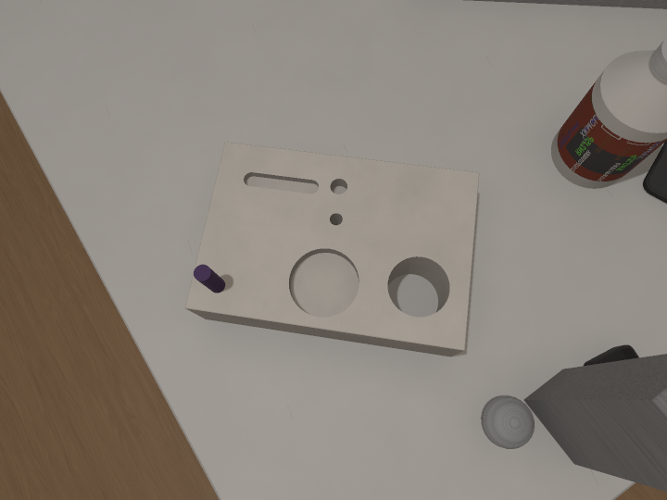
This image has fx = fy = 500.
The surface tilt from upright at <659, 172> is 89 deg.
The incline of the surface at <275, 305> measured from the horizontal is 0 deg.
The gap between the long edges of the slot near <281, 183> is 1.2 cm.
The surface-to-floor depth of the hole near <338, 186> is 1.4 cm.
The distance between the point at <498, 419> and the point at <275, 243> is 20.3 cm.
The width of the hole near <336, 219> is 1.0 cm.
